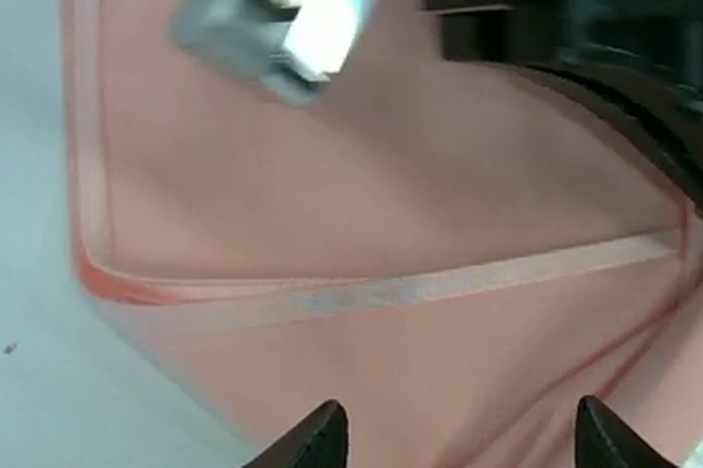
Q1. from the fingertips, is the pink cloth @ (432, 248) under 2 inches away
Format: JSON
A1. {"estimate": false}

